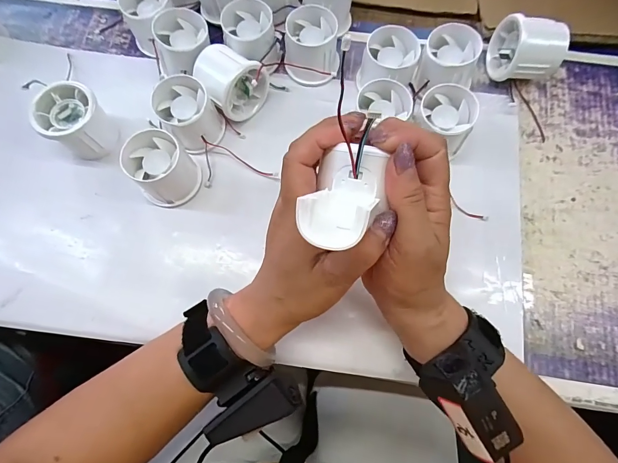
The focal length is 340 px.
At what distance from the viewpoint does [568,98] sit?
35.8 cm

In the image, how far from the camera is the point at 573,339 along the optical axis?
0.298 m

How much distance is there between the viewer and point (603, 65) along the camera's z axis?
0.367m

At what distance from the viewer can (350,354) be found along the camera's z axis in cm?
30.9

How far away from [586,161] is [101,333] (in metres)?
0.490

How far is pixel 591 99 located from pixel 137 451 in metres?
0.518

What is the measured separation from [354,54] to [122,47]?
259 mm

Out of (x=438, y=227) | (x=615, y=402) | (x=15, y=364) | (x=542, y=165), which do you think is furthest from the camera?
(x=15, y=364)

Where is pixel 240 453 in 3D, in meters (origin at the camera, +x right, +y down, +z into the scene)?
(-0.079, 0.257, 0.398)

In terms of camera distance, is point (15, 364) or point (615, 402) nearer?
point (615, 402)

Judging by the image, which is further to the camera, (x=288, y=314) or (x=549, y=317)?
(x=549, y=317)

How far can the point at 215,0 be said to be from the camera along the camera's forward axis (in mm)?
360

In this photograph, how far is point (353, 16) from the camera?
1.295ft

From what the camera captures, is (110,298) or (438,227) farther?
(110,298)

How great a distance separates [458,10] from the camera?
386 mm

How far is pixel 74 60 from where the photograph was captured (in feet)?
1.234

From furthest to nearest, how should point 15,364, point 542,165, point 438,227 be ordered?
1. point 15,364
2. point 542,165
3. point 438,227

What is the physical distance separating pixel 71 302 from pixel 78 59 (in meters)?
0.259

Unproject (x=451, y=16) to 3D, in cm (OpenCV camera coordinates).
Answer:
(16.2, -24.3, 38.7)

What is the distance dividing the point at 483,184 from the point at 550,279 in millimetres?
106

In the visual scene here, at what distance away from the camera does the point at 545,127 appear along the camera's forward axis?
0.349m

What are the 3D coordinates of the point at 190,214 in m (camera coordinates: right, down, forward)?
(-0.115, -0.016, 0.335)

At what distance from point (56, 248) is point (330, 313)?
0.262 m
